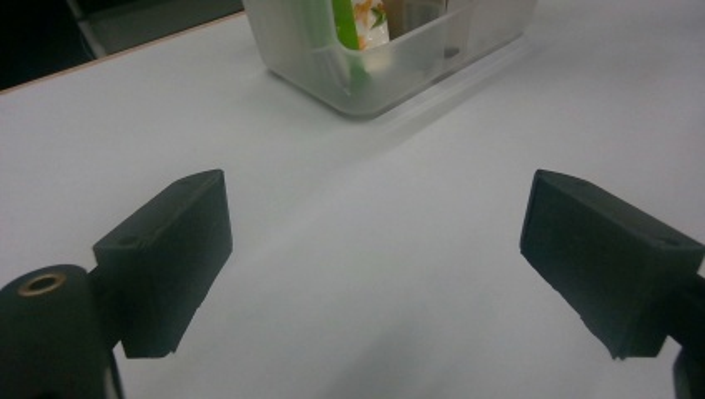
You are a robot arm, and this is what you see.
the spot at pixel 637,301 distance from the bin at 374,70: 18.4 centimetres
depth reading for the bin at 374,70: 21.8 centimetres
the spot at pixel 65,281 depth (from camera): 5.9 centimetres
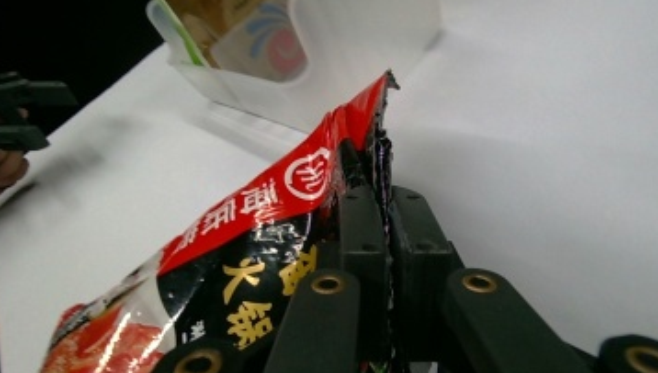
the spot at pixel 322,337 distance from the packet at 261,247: 7.5 centimetres
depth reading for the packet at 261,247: 12.9 centimetres
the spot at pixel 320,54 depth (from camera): 21.4 centimetres
